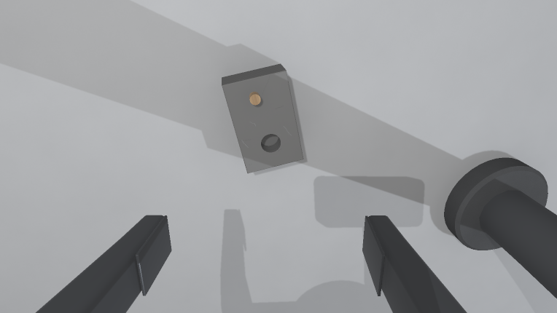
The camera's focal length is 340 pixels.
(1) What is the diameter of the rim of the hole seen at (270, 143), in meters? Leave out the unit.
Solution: 0.013
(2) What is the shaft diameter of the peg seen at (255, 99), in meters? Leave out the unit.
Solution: 0.007
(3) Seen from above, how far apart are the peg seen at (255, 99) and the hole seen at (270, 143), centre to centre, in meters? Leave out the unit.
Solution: 0.033
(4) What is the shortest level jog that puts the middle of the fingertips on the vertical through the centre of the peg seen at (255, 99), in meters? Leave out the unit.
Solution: 0.032
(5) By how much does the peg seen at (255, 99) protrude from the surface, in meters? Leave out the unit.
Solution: 0.007
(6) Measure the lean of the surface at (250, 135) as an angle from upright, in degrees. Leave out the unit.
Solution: 90
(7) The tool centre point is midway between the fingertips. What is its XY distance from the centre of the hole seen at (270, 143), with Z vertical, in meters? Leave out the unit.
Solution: 0.014
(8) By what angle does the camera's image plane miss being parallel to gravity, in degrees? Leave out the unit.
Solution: 64
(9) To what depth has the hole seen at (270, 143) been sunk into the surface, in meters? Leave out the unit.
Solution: 0.012
